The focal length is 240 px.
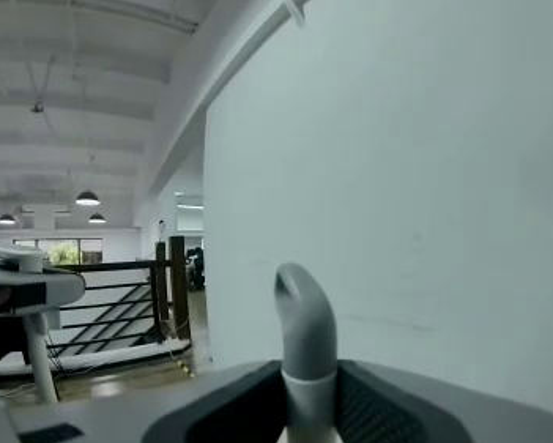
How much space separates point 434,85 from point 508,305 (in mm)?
484

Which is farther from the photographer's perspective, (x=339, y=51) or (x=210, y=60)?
(x=210, y=60)

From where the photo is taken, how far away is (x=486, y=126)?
34.0 centimetres

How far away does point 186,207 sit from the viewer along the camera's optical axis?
5.470 m

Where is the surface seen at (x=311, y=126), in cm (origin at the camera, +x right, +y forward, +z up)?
(10.8, 75.1, 31.1)

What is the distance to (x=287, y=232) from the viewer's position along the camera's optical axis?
2.710 feet

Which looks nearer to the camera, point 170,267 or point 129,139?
point 170,267

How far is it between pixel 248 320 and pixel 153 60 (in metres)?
3.433

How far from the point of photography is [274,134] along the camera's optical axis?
0.921 meters

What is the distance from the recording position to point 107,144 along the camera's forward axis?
15.029ft

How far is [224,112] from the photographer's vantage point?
1384 mm

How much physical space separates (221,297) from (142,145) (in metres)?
5.061

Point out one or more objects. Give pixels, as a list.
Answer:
- thin broom handle [304,323]

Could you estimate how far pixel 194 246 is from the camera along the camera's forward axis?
6468mm

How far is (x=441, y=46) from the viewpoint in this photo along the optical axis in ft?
1.321

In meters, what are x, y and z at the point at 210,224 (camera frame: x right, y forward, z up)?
(-0.402, 1.446, -0.017)

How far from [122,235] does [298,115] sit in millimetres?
8060

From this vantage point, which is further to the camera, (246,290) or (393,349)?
(246,290)
